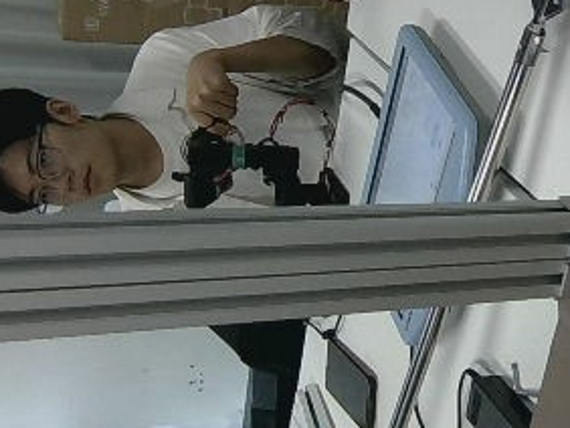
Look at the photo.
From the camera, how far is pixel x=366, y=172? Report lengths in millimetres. Close to 1184 millimetres.
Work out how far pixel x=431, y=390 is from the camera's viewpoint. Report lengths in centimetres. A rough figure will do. Estimated at 102 centimetres.
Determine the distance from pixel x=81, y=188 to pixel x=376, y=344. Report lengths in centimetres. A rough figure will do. Roughly 58 centimetres.
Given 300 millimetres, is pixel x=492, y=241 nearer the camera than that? no
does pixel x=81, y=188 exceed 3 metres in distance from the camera no
